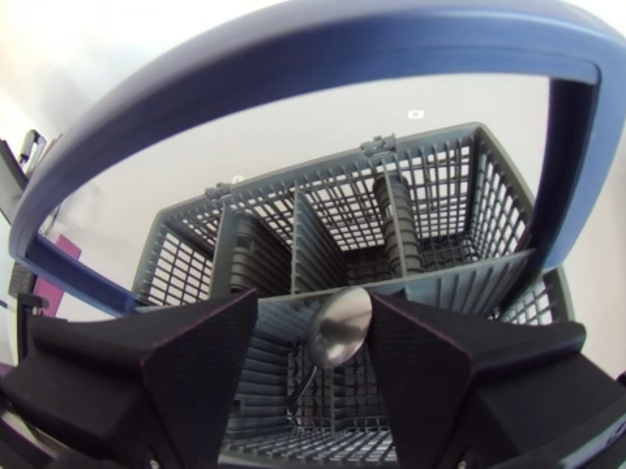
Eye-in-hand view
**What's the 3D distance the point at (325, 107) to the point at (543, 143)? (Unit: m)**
around 0.279 metres

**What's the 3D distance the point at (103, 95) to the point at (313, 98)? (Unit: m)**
around 1.086 metres

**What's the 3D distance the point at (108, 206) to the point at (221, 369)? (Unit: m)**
around 0.600 metres

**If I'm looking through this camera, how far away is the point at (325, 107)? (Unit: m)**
around 0.377 metres

